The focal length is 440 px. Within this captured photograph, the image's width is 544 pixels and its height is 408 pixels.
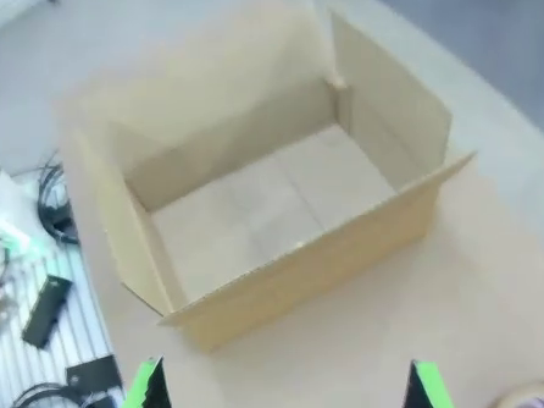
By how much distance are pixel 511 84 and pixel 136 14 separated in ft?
7.819

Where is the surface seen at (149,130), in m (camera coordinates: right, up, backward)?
(-0.167, 0.103, -0.588)

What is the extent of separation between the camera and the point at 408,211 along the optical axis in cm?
51.5

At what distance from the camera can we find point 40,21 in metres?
3.100

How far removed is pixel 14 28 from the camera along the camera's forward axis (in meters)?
3.168

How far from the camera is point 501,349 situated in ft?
1.598

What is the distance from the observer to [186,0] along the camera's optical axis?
9.052ft

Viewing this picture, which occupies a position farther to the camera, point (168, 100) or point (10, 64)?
point (10, 64)

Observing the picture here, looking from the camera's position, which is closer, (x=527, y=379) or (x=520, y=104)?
(x=527, y=379)

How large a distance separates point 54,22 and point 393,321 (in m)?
3.488

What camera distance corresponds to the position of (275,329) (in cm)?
55.6

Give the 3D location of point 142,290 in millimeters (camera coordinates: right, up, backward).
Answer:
(-128, -84, -419)

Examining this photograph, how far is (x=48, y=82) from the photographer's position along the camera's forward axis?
2525mm

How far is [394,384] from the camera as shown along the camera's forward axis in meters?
0.491

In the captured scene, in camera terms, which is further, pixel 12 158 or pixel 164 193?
pixel 12 158

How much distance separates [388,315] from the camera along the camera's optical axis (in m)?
0.541

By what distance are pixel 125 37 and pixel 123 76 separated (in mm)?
1989

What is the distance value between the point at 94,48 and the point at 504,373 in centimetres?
288.4

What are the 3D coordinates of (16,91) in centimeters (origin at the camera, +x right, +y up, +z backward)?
(-169.7, 79.3, -256.7)

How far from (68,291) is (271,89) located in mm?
557

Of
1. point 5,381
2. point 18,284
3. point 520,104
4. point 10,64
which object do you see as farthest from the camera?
point 10,64

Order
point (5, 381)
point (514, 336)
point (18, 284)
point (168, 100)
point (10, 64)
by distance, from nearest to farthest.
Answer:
point (514, 336) → point (168, 100) → point (5, 381) → point (18, 284) → point (10, 64)

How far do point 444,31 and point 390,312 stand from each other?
217.8 cm
